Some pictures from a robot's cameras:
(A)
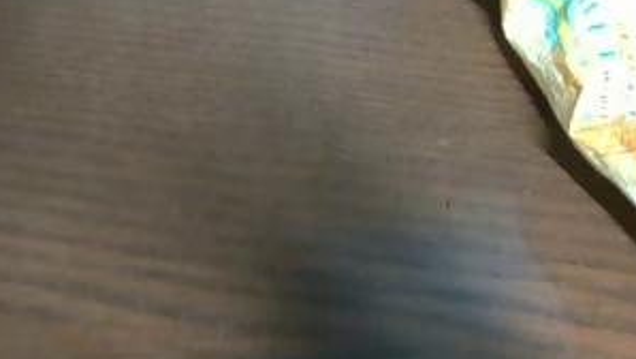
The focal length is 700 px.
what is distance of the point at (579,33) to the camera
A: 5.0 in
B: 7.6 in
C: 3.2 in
B
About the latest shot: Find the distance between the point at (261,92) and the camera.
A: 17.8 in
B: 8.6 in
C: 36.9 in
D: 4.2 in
B
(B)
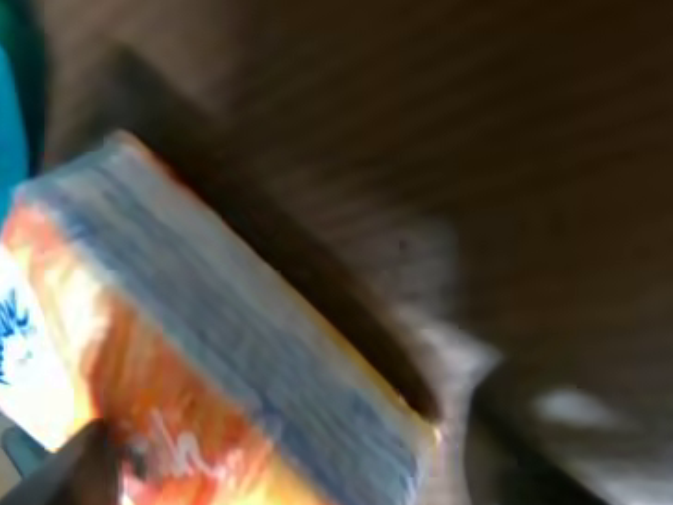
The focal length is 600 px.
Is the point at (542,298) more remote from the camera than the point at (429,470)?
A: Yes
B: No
B
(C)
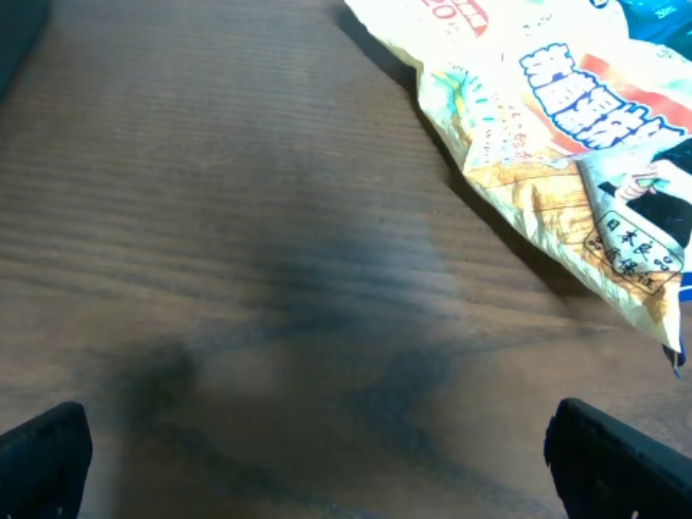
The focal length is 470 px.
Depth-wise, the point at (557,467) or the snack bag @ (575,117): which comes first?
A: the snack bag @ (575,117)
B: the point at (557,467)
B
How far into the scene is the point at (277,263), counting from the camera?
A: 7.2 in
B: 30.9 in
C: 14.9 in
A
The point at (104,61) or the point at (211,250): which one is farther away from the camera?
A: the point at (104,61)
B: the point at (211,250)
A
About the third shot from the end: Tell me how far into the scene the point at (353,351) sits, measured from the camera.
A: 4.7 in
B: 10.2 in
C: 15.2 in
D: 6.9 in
D
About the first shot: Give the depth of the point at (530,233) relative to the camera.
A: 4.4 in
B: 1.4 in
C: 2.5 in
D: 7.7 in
D
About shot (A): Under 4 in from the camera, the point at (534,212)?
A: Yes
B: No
B
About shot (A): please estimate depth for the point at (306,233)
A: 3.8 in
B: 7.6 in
B
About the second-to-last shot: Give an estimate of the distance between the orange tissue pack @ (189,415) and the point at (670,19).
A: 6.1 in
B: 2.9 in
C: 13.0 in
B
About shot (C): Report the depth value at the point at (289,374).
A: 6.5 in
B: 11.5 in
A
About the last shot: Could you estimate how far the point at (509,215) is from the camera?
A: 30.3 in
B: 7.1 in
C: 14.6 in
B
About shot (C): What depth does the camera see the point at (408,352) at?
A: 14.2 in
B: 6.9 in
B
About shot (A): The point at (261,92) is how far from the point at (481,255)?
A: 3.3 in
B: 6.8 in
A
